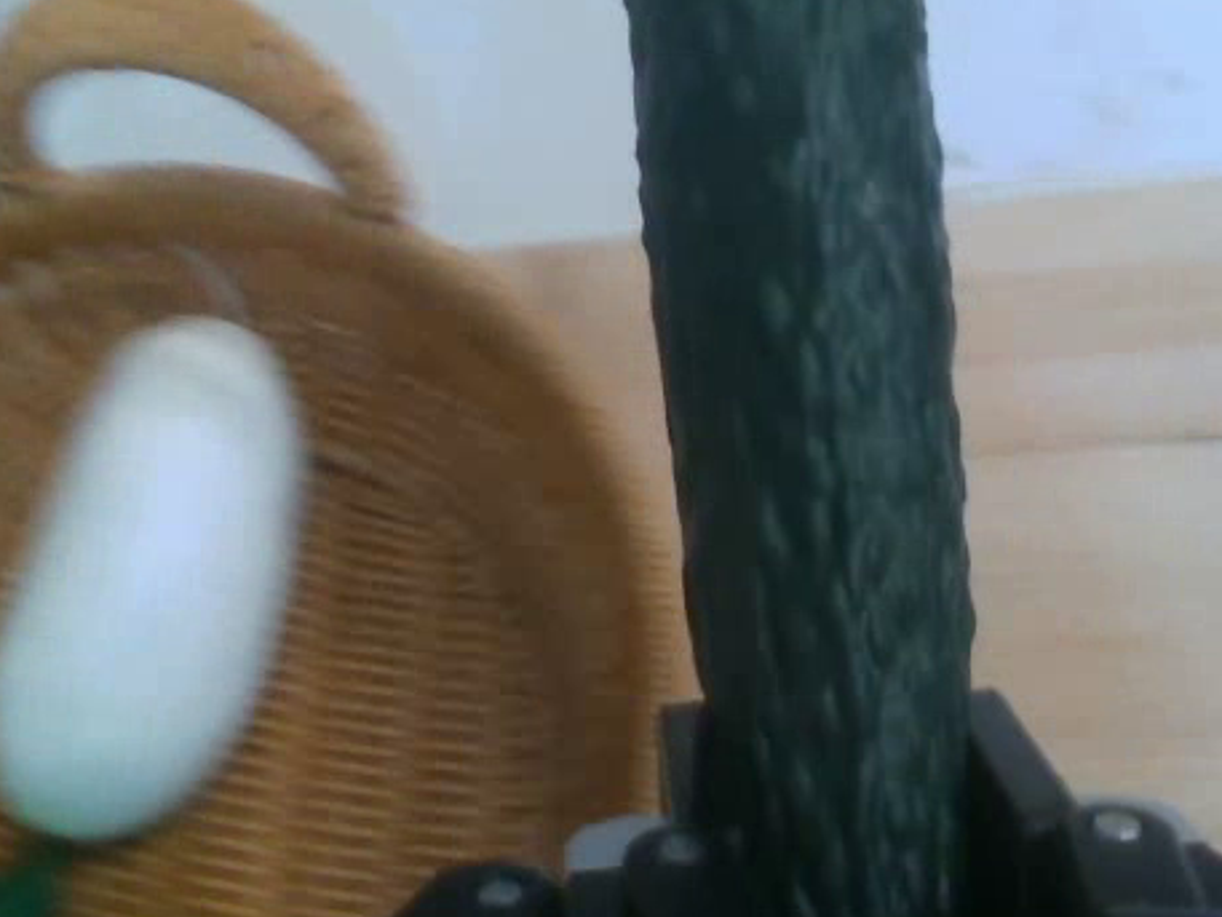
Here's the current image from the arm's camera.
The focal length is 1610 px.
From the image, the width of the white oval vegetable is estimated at 0.062 m.
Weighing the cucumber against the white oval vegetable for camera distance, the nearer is the cucumber.
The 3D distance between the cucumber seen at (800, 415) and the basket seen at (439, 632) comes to 0.264 m.
